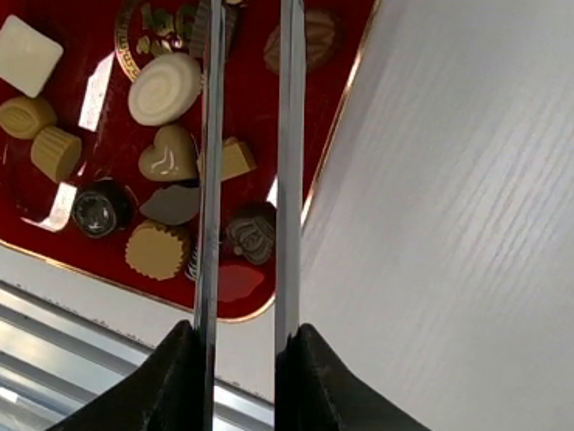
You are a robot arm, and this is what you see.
Question: How far is the spot at pixel column 568, row 225 from me, looking through this camera?
Answer: 11.2 inches

Question: Checking: how far is the spot at pixel column 73, row 290 from the spot at pixel column 55, row 33?
Answer: 5.2 inches

Question: how far apart the spot at pixel column 360, row 162 and the spot at pixel column 197, row 103
Answer: 3.2 inches

Question: Looking at this photo, what's the depth of the spot at pixel column 84, row 202?
Answer: 11.5 inches

Question: Is the spot at pixel column 503, row 151 nearer the camera than the spot at pixel column 73, row 290, or is it the reverse?
Answer: the spot at pixel column 503, row 151

Question: Give me the range from the camera to the spot at pixel column 55, row 33.
Answer: 11.3 inches

Question: Is the separation between the spot at pixel column 360, row 162 and the camera under 6.4 inches? (Y/N)
Answer: N

